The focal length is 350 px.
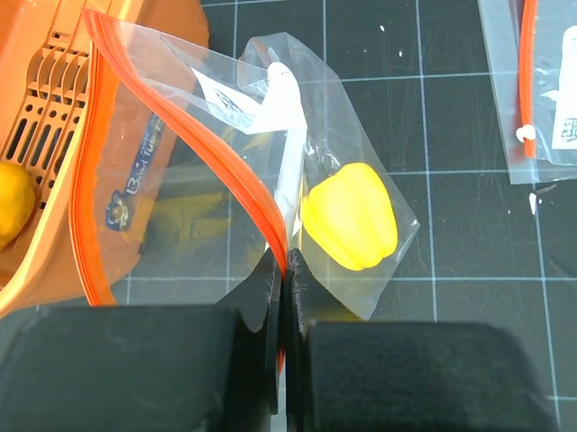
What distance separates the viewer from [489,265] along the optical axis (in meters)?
0.345

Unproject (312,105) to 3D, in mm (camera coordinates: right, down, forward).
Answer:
(25, -120, 386)

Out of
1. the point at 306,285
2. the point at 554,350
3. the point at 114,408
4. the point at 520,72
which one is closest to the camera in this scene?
the point at 114,408

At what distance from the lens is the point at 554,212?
34.6 cm

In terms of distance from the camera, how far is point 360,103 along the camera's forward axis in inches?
15.13

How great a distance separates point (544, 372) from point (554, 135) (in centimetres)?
23.2

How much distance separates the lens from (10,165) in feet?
1.138

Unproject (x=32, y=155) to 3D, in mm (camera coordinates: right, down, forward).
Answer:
(-288, -68, 391)

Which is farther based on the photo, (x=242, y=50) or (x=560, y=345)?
(x=242, y=50)

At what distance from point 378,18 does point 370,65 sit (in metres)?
0.059

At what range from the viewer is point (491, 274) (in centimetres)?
34.4

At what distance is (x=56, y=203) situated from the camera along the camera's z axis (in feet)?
0.723

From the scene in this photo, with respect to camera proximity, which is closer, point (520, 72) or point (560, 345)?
point (560, 345)

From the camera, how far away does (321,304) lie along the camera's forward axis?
0.083m

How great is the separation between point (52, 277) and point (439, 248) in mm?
334

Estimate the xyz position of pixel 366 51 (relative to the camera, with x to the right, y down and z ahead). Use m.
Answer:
(0.086, -0.184, 0.393)

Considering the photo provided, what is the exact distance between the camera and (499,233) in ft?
1.144

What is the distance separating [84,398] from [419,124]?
1.288 ft

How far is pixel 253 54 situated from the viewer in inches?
15.73

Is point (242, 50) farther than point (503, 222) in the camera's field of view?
Yes

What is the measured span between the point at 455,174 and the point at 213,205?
0.257 meters

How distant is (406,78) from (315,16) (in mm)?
129

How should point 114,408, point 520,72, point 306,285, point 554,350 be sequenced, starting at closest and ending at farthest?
point 114,408, point 306,285, point 554,350, point 520,72
